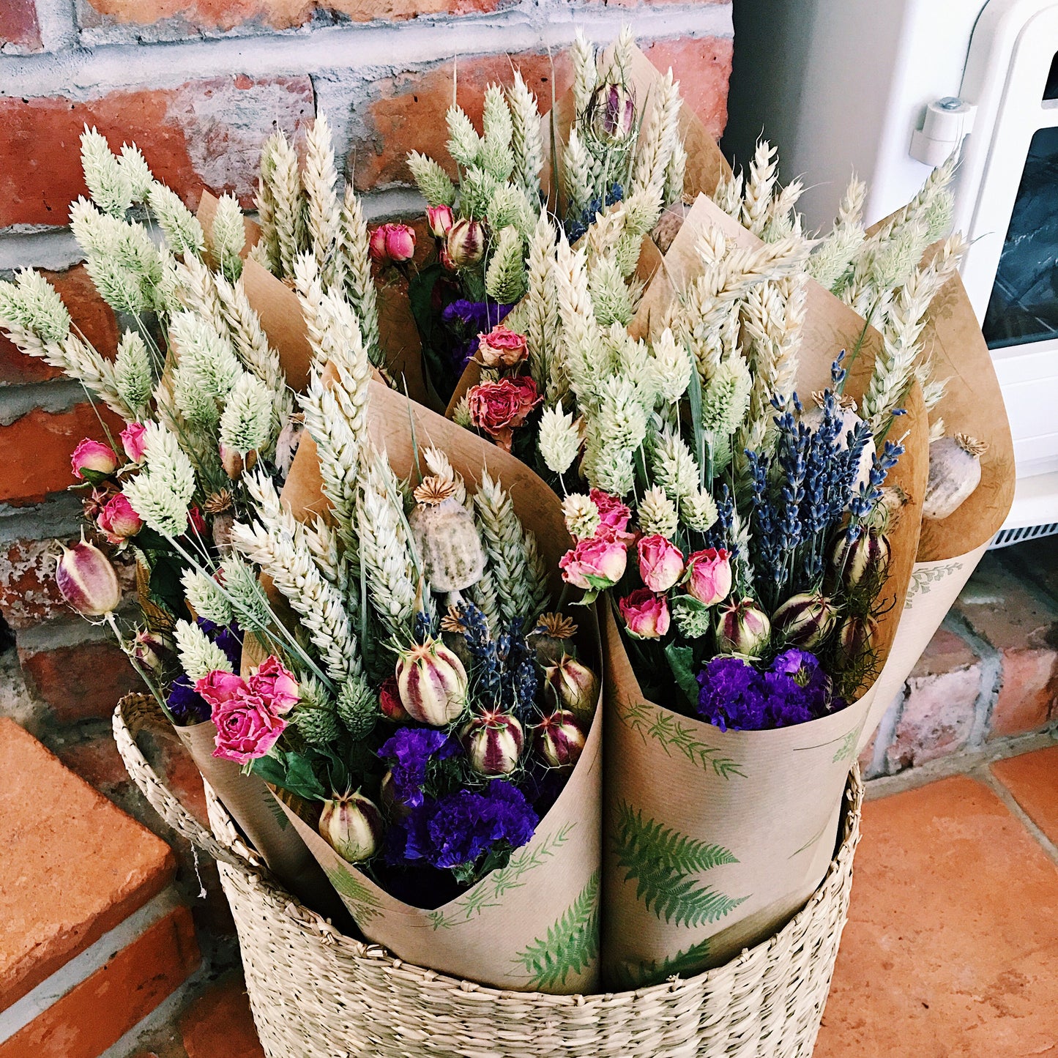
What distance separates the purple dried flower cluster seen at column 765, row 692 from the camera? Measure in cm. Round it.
71 centimetres
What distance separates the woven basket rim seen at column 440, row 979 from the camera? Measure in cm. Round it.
76 centimetres
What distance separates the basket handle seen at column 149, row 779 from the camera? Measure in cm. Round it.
83 centimetres
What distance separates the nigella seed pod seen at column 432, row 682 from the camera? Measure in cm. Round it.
69 centimetres
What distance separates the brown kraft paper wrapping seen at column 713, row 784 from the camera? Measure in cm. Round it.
73 centimetres
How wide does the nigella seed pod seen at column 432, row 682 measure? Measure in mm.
33 millimetres
